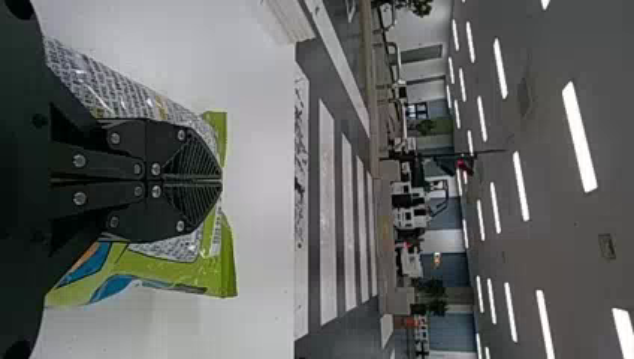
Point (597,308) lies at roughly 3.53 m from the camera.
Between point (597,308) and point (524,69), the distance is 3.61 m.
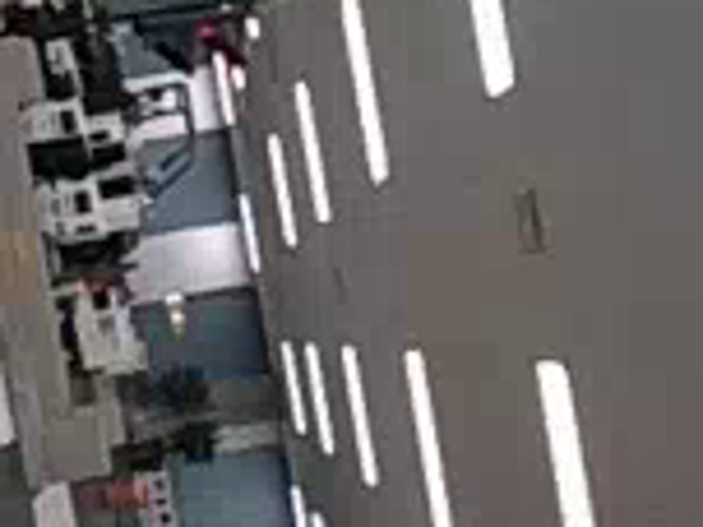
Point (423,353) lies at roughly 6.59 m from the camera.
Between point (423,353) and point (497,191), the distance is 2.02 m.
